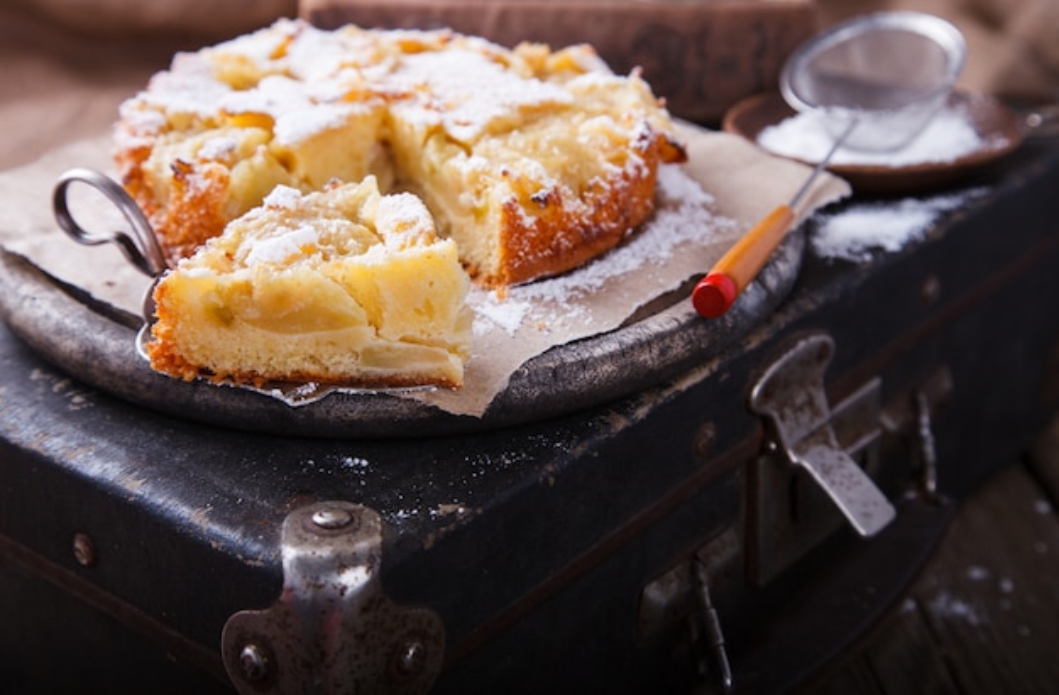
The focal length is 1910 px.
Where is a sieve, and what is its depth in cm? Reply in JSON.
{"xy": [851, 110], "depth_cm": 76.7}
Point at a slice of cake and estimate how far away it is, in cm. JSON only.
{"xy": [320, 295], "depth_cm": 57.5}
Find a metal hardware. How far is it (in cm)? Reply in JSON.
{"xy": [816, 432], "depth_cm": 68.6}
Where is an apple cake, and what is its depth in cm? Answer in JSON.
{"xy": [405, 132], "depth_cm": 68.5}
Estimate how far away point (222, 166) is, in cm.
65.8
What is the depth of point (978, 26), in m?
0.98
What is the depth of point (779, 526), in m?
0.70
